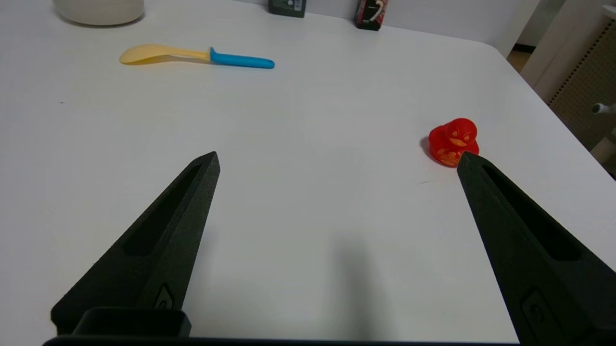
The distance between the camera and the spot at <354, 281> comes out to 21.3 cm.
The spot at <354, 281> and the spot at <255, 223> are 8.4 cm apart.
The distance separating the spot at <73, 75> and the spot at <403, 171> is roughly 37.7 cm.
